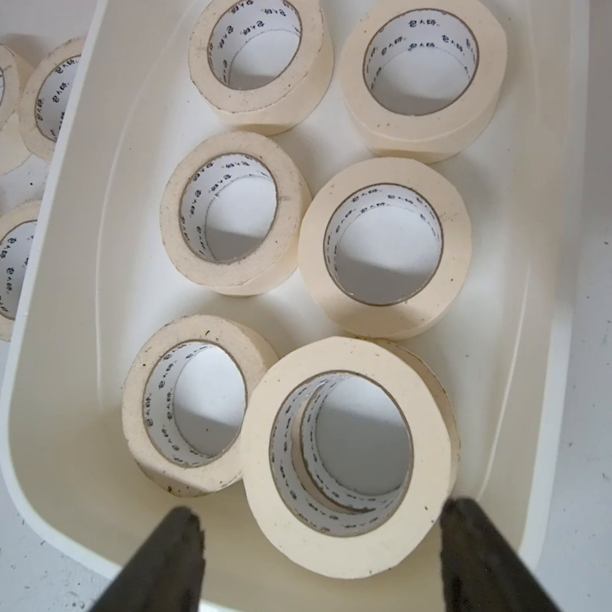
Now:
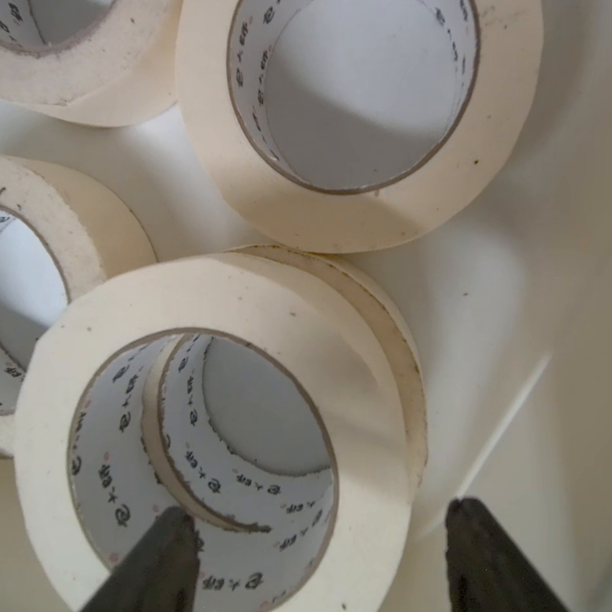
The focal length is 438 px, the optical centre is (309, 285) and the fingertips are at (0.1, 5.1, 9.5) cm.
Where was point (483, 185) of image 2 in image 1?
[458, 290]
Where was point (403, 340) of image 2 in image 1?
[434, 375]
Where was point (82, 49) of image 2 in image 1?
[251, 257]
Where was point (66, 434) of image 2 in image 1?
[268, 438]
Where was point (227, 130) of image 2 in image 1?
[326, 283]
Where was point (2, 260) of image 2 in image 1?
[185, 382]
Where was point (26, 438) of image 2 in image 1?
[246, 444]
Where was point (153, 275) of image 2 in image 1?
[305, 349]
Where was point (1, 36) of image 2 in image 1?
[206, 257]
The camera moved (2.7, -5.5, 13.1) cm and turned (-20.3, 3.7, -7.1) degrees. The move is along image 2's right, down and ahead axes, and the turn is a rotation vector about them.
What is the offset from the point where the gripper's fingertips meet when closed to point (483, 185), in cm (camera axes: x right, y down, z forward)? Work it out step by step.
Same point in image 1: (458, 290)
Lens distortion: small
With the camera's turn undone = (458, 290) rotated by (20.3, -3.7, 7.1) degrees = (442, 149)
Disparity in x = 442 - 483 = -41 px
Pixels from centre = 442 - 309 = 133 px
Depth = (focal length * move right - pixels from centre * move ahead) / disparity = (438 * 2.7 - 133 * 13.1) / (-41) = (1182.6 - 1742.3) / (-41) = -559.7 / (-41) = 13.7 cm
Right of the camera ≈ 5.4 cm
Down from the camera ≈ -2.9 cm
From the fingertips = (right, down, depth) - fingertips = (5.4, -2.9, 13.7) - (0.1, 5.1, 9.5) = (5.3, -8.0, 4.2) cm
Would closing now pinch that exact spot? no
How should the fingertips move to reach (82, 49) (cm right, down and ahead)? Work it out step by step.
Same point in image 1: (251, 257)
Lens distortion: small
With the camera's turn undone = (251, 257) rotated by (20.3, -3.7, 7.1) degrees = (229, 79)
Disparity in x = 229 - 82 = 147 px
Pixels from centre = 229 - 309 = -80 px
Depth = (focal length * move right - pixels from centre * move ahead) / disparity = (438 * 2.7 - (-80) * 13.1) / 147 = (1182.6 - (-1048)) / 147 = 2230.6 / 147 = 15.2 cm
Right of the camera ≈ -7.9 cm
Down from the camera ≈ -7.7 cm
From the fingertips = (right, down, depth) - fingertips = (-7.9, -7.7, 15.2) - (0.1, 5.1, 9.5) = (-8.0, -12.8, 5.7) cm
Would closing now pinch that exact spot? no
